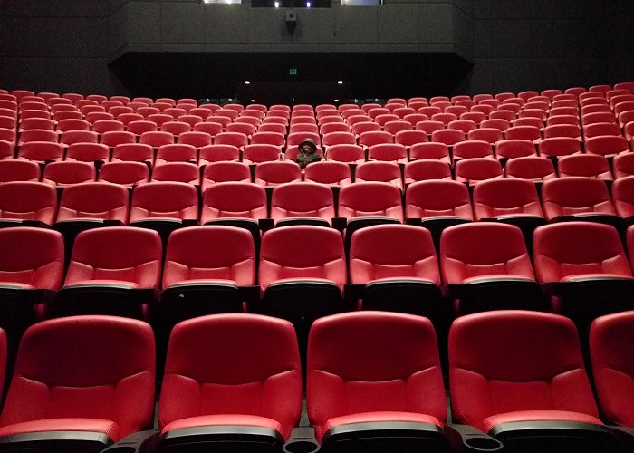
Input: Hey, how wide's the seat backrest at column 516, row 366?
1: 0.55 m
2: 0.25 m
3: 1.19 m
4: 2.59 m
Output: 1
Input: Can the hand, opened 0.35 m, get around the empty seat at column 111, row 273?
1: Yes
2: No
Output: 2
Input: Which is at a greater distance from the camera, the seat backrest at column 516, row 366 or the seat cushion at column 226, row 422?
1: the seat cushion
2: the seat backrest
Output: 2
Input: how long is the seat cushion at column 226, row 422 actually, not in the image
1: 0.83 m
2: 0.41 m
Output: 2
